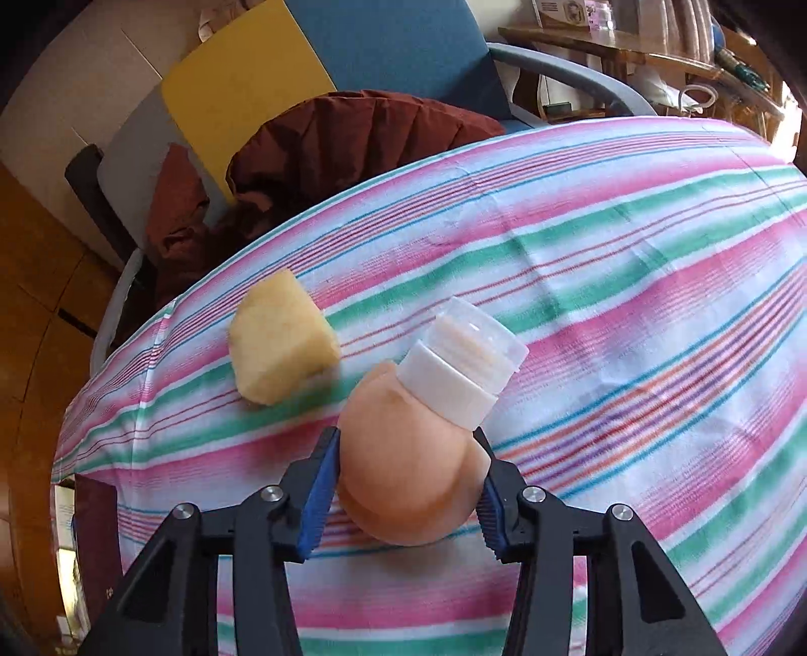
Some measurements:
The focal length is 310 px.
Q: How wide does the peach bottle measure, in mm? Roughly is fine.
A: Maybe 45 mm.
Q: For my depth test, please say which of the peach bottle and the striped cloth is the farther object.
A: The striped cloth is more distant.
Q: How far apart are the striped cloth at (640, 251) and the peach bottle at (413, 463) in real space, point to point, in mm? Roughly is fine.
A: Somewhere around 165 mm.
